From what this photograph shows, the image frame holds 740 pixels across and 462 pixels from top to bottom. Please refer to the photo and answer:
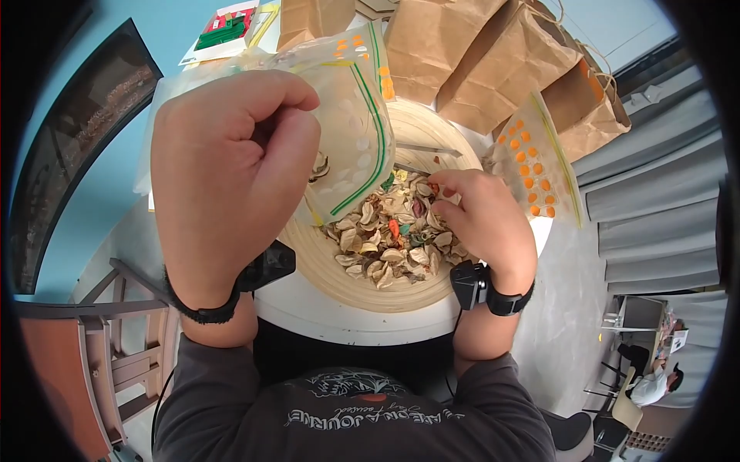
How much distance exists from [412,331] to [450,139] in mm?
289

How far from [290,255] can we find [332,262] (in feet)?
0.343

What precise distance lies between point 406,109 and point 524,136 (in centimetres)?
17.5

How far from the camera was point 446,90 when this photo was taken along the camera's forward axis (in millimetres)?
331

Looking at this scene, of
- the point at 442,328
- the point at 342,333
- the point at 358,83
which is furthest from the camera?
the point at 442,328

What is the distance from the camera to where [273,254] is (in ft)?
0.524

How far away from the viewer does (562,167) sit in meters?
0.201

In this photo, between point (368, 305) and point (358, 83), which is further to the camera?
point (368, 305)

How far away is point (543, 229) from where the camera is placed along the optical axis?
40.0 cm

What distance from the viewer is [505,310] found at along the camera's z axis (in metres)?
0.220

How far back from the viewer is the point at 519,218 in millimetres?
193

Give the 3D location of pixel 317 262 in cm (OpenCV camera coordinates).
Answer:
(-6.2, 3.2, 26.3)

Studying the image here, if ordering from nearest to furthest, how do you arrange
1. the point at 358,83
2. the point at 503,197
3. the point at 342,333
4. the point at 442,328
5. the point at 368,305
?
1. the point at 358,83
2. the point at 503,197
3. the point at 368,305
4. the point at 342,333
5. the point at 442,328

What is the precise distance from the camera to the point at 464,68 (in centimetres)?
26.7

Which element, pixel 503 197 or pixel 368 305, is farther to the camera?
pixel 368 305

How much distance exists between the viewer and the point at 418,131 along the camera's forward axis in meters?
0.324

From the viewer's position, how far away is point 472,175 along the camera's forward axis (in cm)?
21.3

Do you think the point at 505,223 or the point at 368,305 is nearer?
the point at 505,223

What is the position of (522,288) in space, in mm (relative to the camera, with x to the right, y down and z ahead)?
(154, 56, 202)

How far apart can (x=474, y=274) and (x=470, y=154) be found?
19.0 cm

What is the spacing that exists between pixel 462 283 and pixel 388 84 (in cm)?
24.4

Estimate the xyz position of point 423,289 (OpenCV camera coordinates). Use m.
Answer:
(0.064, 0.069, 0.286)

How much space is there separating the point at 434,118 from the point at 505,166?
127 millimetres
